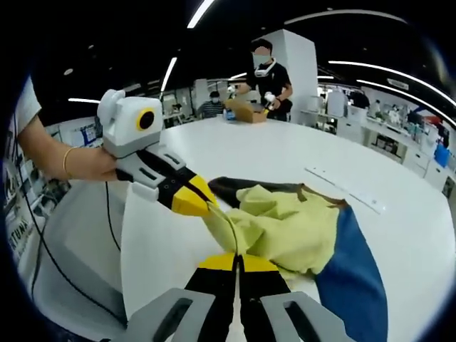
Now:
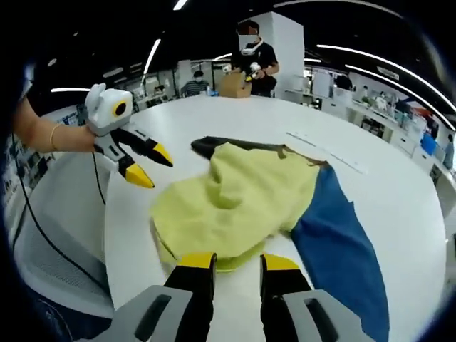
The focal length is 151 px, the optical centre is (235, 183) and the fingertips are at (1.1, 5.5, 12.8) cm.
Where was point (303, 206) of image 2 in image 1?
[326, 253]
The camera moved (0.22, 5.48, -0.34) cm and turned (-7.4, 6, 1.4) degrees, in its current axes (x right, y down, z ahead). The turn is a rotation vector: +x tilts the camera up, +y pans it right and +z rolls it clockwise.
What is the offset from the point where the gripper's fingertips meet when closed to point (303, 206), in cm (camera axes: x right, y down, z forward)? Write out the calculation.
Same point in image 1: (326, 253)
Lens distortion: too large to triangulate
Depth by eye ≈ 21.9 cm
Right of the camera ≈ 10.7 cm
Down from the camera ≈ 3.7 cm
From the fingertips = (right, down, depth) - fingertips = (10.7, 3.7, 21.9) - (1.1, 5.5, 12.8) = (9.6, -1.8, 9.1) cm
Between the fingers? no
